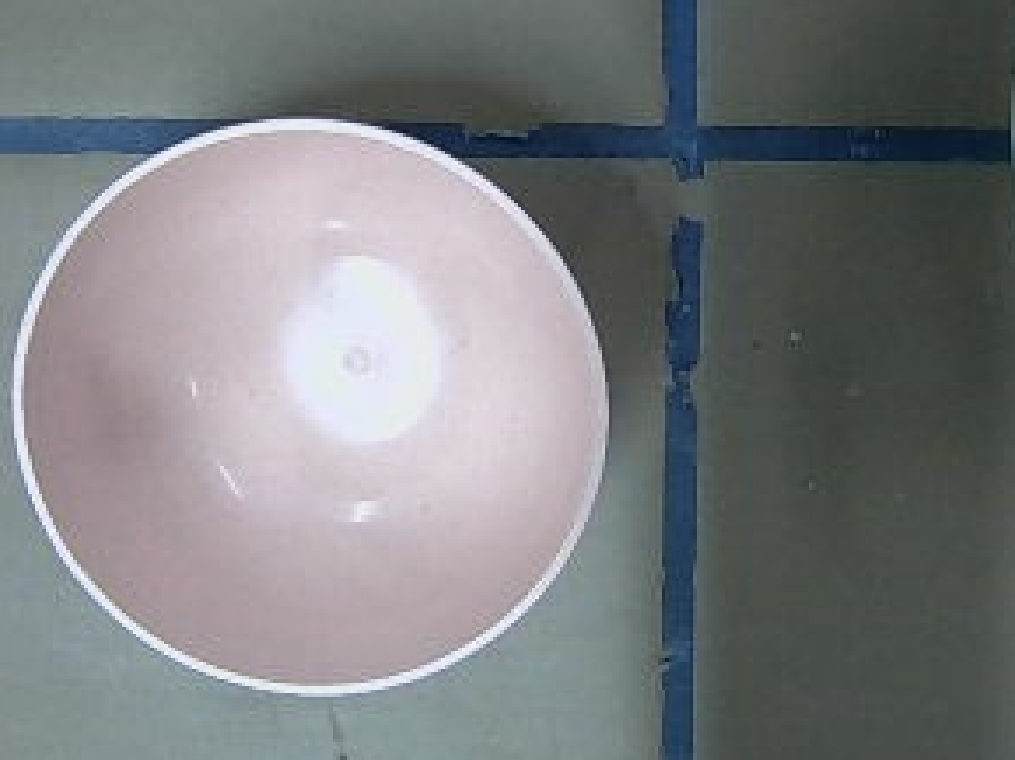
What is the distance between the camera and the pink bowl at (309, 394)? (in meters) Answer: Roughly 0.465 meters.
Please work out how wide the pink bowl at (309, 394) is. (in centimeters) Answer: My estimate is 14.8 centimeters.
